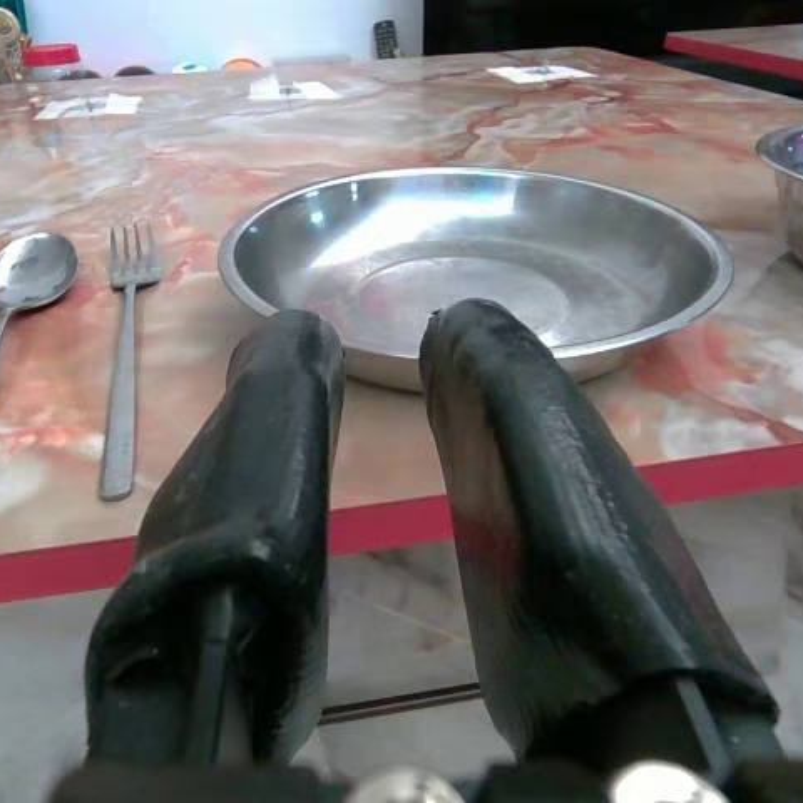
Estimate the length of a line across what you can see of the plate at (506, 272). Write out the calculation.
Physical size ≈ 18.8 cm
Edge pixels: (230, 292), (730, 257)
Size in the image = sqrt((730 - 230)^2 + (292 - 257)^2) = 501 px
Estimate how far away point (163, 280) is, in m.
0.307
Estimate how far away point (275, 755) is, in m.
0.077
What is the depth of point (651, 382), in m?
0.233
